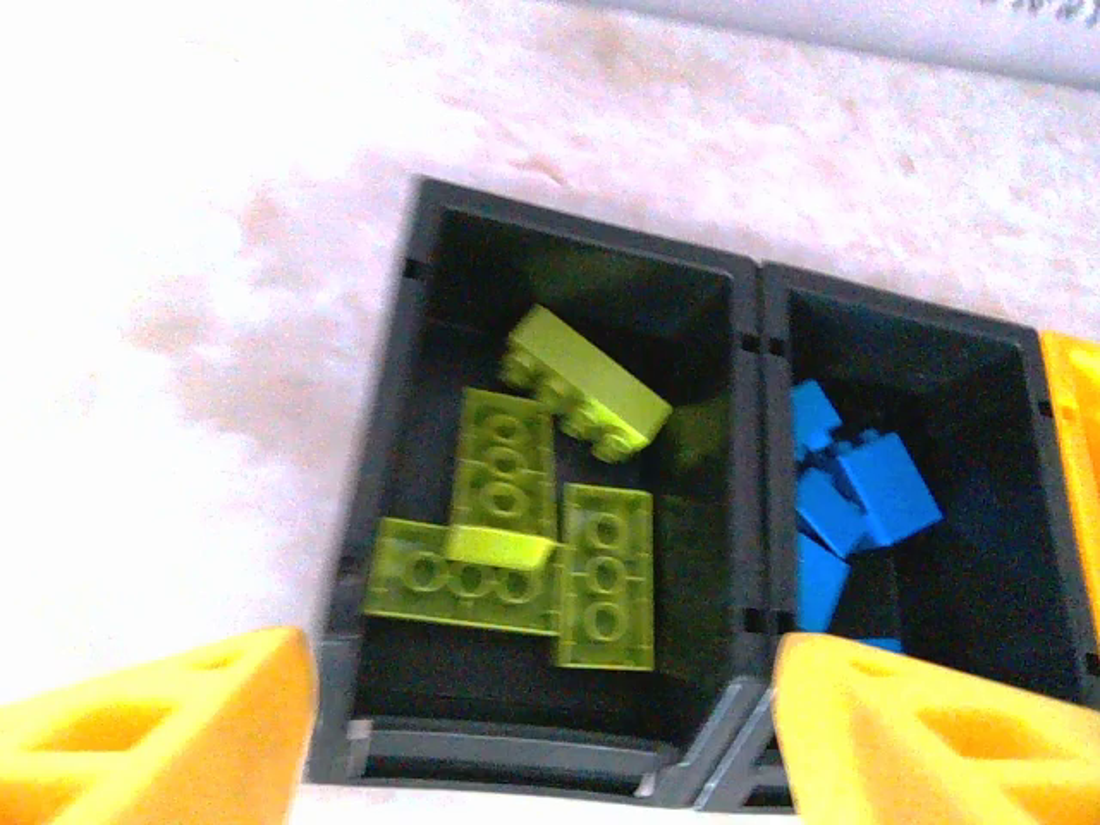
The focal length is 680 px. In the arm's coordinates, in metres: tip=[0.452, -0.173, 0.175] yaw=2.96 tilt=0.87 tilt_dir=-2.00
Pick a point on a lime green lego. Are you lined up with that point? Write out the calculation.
Lime green lego: pixel (605, 408)
Going straight down, the gripper lands at: (415, 678)
Offset right in the image ≈ 0.059 m
Offset up in the image ≈ 0.095 m
Image right, in the arm's axes = (cos(yaw), sin(yaw)) = (cos(2.96), sin(2.96)) = (-0.984, 0.181)
Image up, in the arm's axes = (-sin(yaw), cos(yaw)) = (-0.181, -0.984)
Move = offset right * image right + offset up * image up = 0.059 * (-0.984, 0.181) + 0.095 * (-0.181, -0.984) = (-0.075, -0.083) m
Target = tip + move = (0.452, -0.173) + (-0.075, -0.083) = (0.377, -0.256) m
Length of the move = sqrt((-0.075)^2 + (-0.083)^2) = 0.112 m
Lined up (within 0.02 m)? 0.112 >= 0.02, so no
